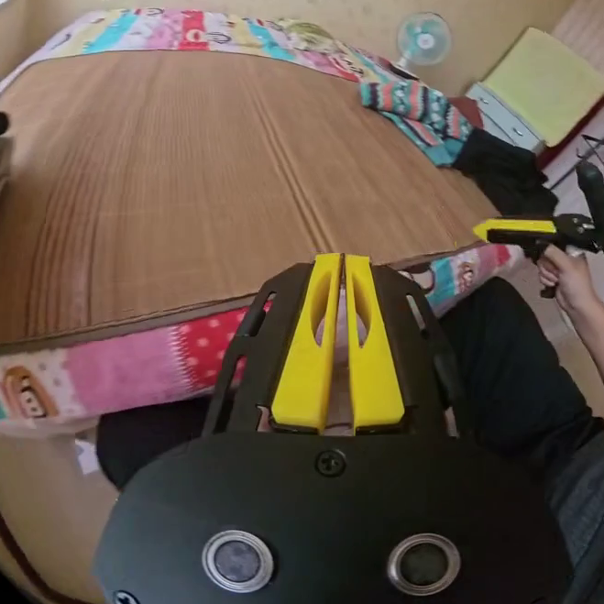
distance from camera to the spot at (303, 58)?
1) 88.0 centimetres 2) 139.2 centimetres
1)
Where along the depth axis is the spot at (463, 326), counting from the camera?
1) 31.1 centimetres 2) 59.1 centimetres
2)
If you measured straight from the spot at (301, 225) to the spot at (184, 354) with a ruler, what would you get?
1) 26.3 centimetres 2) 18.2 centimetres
1)
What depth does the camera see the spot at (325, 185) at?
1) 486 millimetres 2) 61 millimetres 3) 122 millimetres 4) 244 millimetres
1)
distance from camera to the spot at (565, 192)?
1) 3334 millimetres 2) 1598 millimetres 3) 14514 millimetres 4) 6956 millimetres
2)
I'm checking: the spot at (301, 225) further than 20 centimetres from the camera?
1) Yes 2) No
1)
